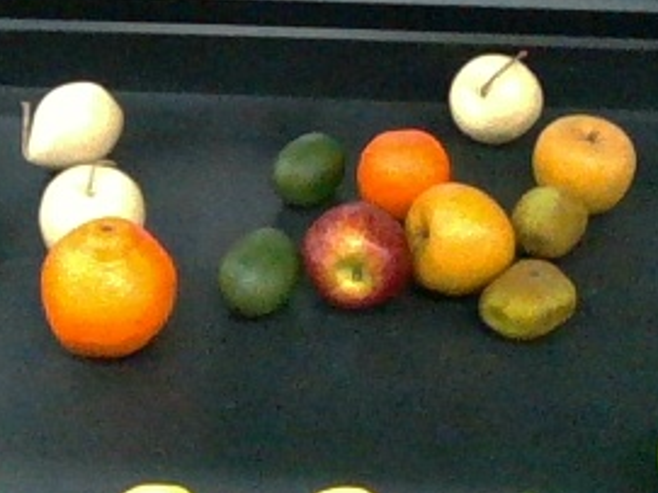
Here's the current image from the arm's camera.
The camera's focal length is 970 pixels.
[request] Suppose the orange @ (108, 275) moved straight down the image without any sideways drift. Would it end up in the right half of the frame?
[reply] No.
[request] Suppose the orange @ (108, 275) and a cup placed at the exact middle of the image trade positions. Which way does the cup travel, right or left?
[reply] Left.
